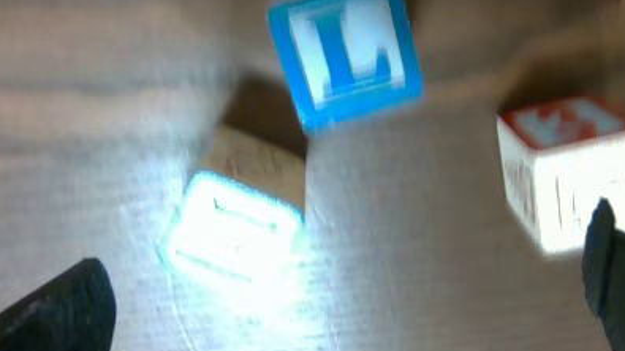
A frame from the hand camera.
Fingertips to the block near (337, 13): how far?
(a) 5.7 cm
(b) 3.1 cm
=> a
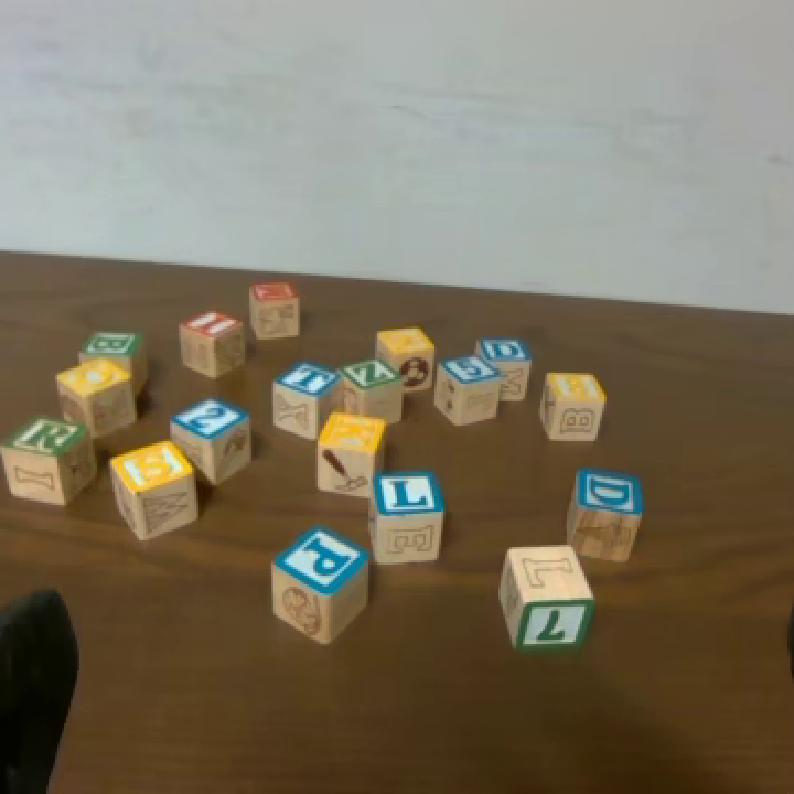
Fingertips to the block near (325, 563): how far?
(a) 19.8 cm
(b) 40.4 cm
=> a
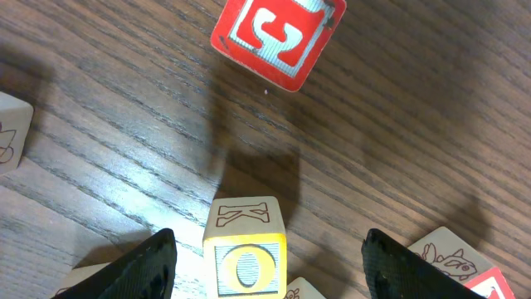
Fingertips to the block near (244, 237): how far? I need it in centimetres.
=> 0.8 cm.
